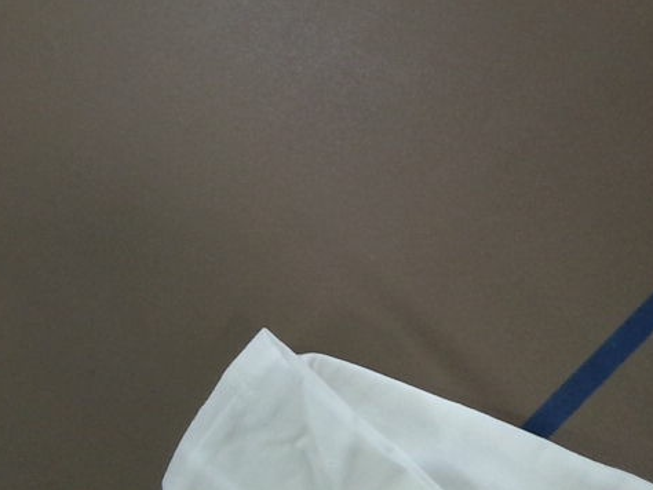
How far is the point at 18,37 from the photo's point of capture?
28.9 cm

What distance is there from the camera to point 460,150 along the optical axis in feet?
0.825

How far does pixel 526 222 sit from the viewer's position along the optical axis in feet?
0.799

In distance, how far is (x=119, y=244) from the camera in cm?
26.6

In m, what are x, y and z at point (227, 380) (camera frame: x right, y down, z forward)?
(-0.038, 0.052, 0.245)

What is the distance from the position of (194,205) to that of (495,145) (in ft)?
0.404

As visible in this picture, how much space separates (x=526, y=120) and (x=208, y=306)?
14.6 cm

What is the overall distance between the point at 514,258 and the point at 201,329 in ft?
0.412

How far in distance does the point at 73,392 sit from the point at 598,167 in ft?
0.742

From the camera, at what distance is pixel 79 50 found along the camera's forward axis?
28.3cm

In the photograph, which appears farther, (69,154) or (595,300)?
(69,154)

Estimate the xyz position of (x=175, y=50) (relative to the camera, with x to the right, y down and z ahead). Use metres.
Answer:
(-0.064, -0.083, 0.276)

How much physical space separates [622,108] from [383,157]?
0.307 feet

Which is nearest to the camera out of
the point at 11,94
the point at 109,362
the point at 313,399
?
the point at 313,399

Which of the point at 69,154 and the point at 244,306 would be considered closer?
the point at 244,306

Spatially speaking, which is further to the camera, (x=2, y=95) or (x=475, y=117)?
(x=2, y=95)

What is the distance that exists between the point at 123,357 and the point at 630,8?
0.245m

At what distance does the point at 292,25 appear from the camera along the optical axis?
270 mm

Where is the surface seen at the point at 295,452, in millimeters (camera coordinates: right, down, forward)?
(-11, 76, 233)

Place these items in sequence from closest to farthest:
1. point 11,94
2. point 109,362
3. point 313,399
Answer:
point 313,399 → point 109,362 → point 11,94

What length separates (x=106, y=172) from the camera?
0.272 meters

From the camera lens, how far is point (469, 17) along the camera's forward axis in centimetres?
26.0

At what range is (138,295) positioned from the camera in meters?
0.261
